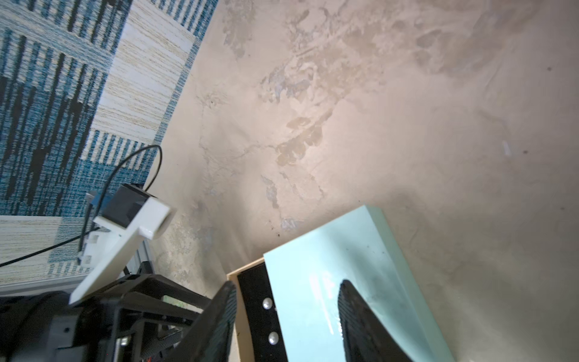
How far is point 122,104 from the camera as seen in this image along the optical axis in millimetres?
424

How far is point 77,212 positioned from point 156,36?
418mm

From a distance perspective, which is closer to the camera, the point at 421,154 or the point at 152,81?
the point at 421,154

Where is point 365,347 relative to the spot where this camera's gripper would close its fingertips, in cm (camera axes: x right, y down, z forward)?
(2.5, -0.1, -3.1)

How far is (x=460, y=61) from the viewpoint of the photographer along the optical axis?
138 mm

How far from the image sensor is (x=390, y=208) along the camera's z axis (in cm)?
15.0

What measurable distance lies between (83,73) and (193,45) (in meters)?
0.21

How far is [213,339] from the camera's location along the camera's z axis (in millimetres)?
67

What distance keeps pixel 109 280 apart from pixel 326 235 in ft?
0.61

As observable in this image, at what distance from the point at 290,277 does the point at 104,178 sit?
541 mm

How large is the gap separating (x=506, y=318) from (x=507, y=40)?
15.1 centimetres

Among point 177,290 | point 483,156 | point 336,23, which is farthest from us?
point 336,23

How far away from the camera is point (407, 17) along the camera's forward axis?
163 mm

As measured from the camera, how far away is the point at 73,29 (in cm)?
33.5

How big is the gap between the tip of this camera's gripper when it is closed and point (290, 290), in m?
0.06

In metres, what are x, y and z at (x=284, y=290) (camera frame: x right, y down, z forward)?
(-0.001, 0.079, 0.154)

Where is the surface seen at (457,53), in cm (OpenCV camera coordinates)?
(11.8, -8.1, 13.9)

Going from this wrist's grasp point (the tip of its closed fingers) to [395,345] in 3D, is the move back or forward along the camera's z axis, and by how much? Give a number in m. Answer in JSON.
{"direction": "back", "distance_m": 0.033}

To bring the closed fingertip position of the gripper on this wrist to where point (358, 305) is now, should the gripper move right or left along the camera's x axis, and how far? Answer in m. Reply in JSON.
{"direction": "right", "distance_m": 0.027}

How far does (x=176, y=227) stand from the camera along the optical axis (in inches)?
13.52

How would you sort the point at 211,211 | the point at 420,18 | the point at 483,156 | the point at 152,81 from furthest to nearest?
the point at 152,81, the point at 211,211, the point at 420,18, the point at 483,156

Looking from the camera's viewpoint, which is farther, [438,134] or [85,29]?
[85,29]

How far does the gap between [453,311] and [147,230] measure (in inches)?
8.98

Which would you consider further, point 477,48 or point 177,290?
point 177,290

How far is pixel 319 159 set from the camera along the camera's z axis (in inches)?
7.60

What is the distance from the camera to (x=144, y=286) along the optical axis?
17.8 cm

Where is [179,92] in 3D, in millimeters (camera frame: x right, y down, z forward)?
(-250, -191, 477)
